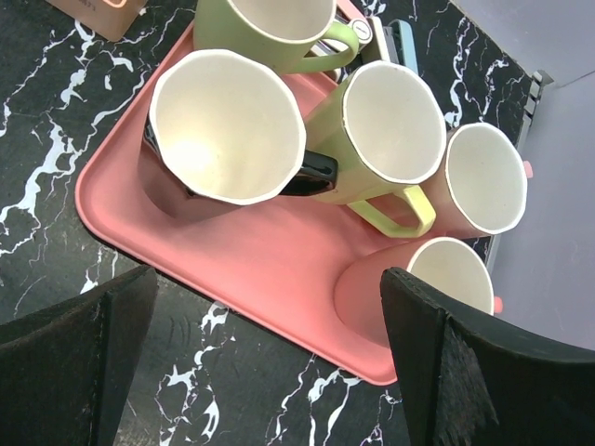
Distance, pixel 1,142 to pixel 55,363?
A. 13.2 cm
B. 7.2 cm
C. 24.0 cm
C
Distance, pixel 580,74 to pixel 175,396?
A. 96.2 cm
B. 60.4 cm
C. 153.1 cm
B
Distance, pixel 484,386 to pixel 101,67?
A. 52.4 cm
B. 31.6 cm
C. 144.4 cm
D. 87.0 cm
B
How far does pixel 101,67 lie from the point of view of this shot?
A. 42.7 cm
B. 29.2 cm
B
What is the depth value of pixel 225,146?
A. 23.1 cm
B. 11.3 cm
A
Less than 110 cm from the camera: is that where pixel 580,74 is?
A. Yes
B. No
A
